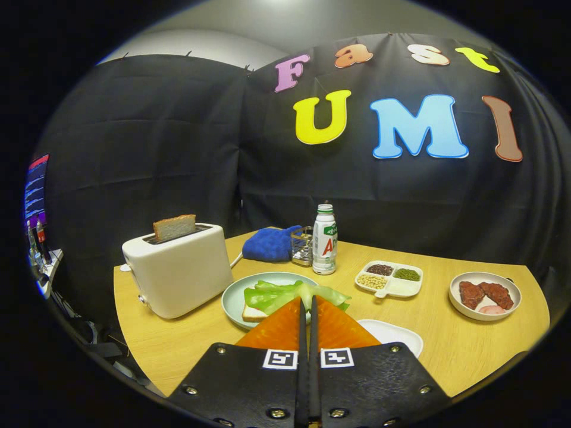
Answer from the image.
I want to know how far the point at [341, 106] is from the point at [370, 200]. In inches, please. 19.8 in
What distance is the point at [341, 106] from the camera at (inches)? 28.0 in
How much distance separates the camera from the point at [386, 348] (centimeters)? 5.5 cm
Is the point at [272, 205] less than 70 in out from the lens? yep
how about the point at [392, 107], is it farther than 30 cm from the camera yep
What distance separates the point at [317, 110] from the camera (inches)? 31.6 in
